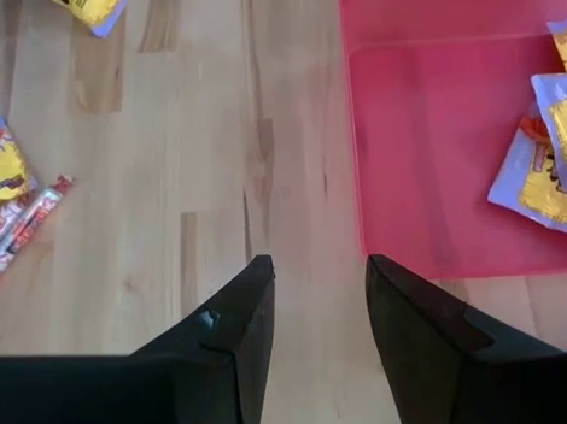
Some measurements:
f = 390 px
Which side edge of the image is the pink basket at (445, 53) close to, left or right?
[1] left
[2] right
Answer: [2] right
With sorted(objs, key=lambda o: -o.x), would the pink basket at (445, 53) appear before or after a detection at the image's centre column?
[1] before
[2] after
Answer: [1] before
